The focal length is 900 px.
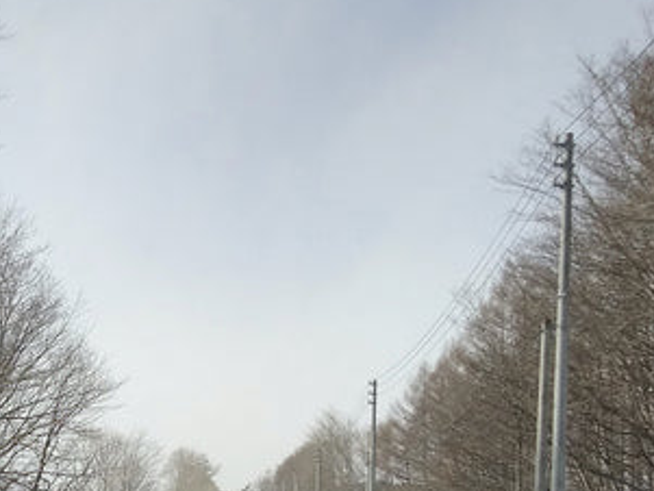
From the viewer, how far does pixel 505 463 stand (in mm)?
36514

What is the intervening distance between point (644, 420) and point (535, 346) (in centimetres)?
480

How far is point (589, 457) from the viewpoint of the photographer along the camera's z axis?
28.4m

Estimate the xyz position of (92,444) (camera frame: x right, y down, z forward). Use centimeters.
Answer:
(-714, 605, 2683)

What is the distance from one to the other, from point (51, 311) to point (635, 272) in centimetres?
1443

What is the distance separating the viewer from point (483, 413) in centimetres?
3480

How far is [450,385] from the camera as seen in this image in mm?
41020

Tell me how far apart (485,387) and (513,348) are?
6.52 feet

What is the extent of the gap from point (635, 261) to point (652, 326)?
284 cm

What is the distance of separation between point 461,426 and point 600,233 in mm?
18263

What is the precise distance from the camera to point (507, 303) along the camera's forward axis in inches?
1224

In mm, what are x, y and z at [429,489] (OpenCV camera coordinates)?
(5256, 12600, 45758)

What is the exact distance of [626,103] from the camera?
17.9 metres

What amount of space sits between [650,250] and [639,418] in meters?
7.41

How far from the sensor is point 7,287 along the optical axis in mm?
20838

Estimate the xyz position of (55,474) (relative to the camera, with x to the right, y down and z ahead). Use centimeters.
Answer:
(-670, 566, 2171)

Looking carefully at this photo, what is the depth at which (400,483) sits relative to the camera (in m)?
53.0

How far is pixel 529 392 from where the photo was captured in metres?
29.3
